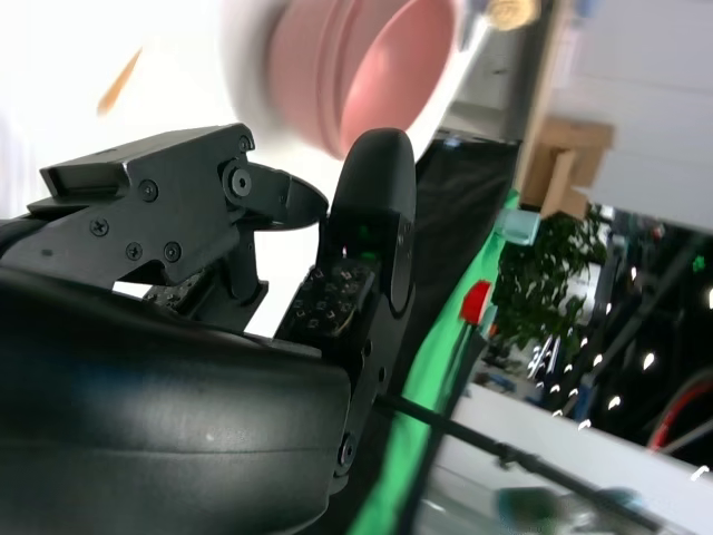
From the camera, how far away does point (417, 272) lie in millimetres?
951

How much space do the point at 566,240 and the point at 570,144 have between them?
182.7cm

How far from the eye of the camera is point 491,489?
2155 millimetres

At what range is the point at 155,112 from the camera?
0.785ft

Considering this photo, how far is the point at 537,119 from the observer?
181.0cm

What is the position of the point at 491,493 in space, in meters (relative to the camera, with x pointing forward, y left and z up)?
(2.147, -0.652, -1.099)

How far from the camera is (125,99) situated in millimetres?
220

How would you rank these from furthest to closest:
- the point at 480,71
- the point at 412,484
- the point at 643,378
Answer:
the point at 643,378 > the point at 480,71 > the point at 412,484

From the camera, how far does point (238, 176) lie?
0.328 feet

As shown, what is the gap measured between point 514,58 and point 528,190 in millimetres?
577

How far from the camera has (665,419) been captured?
13.447 ft

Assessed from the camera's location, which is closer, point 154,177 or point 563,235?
point 154,177

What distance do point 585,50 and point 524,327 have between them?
8.081ft

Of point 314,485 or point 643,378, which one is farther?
point 643,378

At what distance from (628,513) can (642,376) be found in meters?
4.425

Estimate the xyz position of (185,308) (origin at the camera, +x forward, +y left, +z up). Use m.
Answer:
(0.112, 0.045, -0.010)

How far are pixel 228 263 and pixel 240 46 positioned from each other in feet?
0.744

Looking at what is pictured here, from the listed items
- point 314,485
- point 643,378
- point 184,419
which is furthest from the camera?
point 643,378

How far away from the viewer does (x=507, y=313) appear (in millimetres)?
3838

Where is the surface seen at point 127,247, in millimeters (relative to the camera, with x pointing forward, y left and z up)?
(78, 41, 4)

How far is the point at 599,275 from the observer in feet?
13.841

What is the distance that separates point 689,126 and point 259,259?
2.268 metres

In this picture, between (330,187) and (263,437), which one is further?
(330,187)
